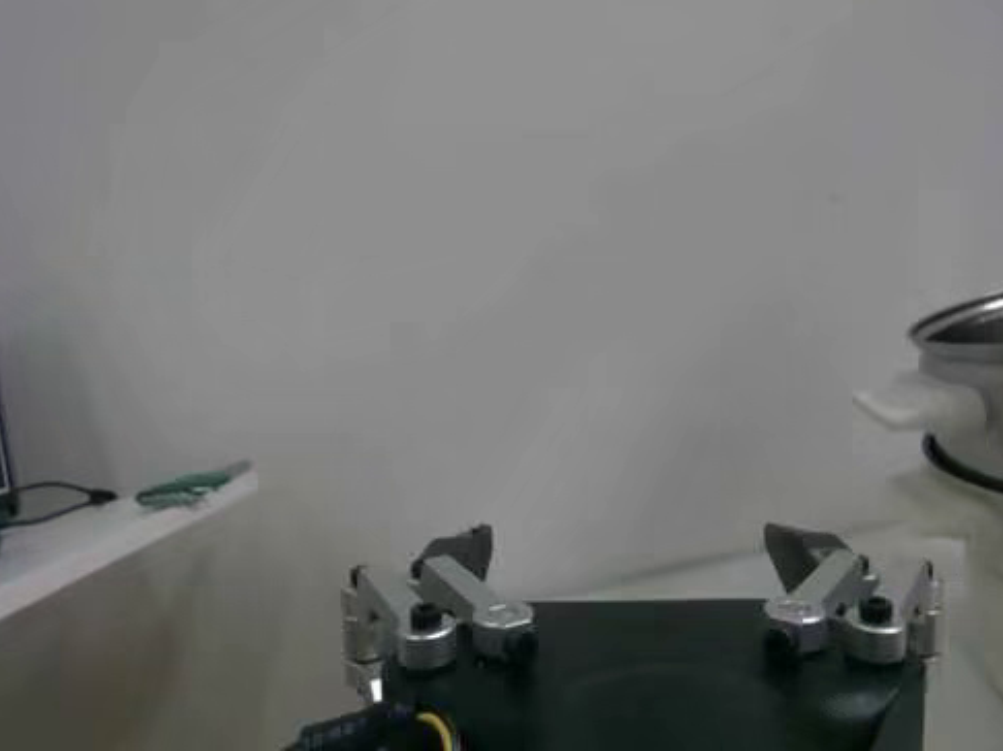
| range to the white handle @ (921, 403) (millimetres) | 344 |
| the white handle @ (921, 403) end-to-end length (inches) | 3 |
